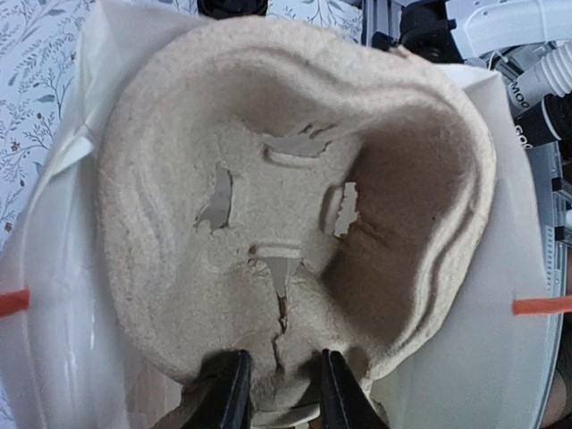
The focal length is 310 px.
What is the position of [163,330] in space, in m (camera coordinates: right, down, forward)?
(-0.031, 0.031, 0.071)

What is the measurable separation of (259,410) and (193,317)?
3.6 cm

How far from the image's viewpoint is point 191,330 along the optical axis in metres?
0.080

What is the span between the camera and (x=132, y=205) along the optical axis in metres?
0.060

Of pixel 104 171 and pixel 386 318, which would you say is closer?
pixel 104 171

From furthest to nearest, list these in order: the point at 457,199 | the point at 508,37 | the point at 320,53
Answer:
the point at 508,37
the point at 457,199
the point at 320,53

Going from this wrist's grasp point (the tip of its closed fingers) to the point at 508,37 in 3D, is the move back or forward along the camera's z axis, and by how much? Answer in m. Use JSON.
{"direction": "forward", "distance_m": 0.125}

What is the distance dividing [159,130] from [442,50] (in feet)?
1.057

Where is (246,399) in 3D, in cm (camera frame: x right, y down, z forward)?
(-0.9, 4.6, 6.5)

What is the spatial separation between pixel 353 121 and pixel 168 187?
4.7cm

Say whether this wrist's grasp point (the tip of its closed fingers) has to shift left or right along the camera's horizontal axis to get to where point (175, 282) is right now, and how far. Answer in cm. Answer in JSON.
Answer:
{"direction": "left", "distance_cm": 2.9}

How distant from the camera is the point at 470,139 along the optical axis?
0.070m

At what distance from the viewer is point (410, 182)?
0.089 meters

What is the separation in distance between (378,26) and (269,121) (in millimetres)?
469

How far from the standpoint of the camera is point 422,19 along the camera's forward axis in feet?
0.878

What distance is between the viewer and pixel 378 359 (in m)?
0.089

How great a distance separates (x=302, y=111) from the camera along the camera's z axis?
0.069 meters

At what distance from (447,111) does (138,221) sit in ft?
0.255

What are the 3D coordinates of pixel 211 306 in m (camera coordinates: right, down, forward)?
(-0.022, 0.030, 0.089)

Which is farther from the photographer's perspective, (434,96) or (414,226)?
(414,226)

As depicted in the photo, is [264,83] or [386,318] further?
[386,318]

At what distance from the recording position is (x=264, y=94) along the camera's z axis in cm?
6.7

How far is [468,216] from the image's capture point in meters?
0.077

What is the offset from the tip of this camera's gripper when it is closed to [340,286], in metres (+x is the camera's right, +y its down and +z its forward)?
(0.021, -0.024, 0.015)

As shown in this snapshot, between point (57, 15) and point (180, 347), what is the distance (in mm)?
492

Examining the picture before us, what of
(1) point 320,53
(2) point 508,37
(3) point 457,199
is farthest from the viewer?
(2) point 508,37

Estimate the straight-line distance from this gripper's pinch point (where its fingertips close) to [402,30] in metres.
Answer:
0.349
